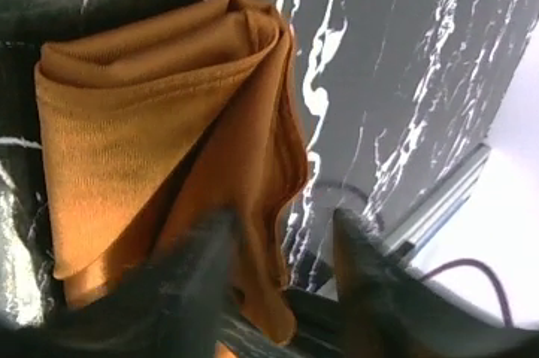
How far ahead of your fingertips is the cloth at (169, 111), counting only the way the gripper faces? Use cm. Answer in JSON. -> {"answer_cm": 2.0}
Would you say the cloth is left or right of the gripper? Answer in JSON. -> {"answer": "left"}
